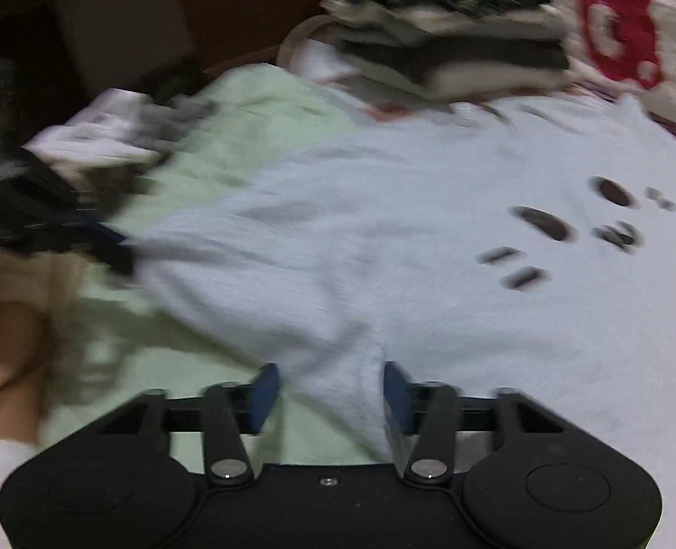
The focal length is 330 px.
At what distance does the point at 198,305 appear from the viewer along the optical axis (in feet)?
0.572

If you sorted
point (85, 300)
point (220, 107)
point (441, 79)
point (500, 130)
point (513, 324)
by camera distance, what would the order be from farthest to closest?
point (220, 107) → point (441, 79) → point (500, 130) → point (85, 300) → point (513, 324)

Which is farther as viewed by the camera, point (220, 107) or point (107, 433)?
point (220, 107)

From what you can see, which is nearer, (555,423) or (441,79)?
(555,423)

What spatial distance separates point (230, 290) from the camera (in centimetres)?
17.3

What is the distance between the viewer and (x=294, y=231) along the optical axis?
21.5cm

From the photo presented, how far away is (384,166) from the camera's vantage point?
0.262 meters

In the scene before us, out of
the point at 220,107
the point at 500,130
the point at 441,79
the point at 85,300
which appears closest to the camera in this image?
the point at 85,300

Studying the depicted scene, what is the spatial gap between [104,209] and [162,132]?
0.515 feet

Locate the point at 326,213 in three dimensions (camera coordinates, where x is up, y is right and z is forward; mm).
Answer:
(41, -8, 227)

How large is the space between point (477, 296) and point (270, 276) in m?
0.115

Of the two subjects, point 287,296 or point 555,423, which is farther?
point 287,296

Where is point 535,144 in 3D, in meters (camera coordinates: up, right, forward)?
(0.146, 0.218, 0.307)

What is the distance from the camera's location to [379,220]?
0.223 meters

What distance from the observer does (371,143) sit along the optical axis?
0.277 metres

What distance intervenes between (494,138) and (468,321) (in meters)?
0.258

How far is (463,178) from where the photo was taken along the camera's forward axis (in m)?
0.258

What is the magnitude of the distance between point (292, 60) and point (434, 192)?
0.578 m

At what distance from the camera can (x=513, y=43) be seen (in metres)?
0.387

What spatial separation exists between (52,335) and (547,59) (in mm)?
793

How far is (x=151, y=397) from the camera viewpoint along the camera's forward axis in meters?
0.079

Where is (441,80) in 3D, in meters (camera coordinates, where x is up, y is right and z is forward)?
(0.271, 0.145, 0.399)

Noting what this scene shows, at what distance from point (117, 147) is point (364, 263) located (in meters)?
0.390
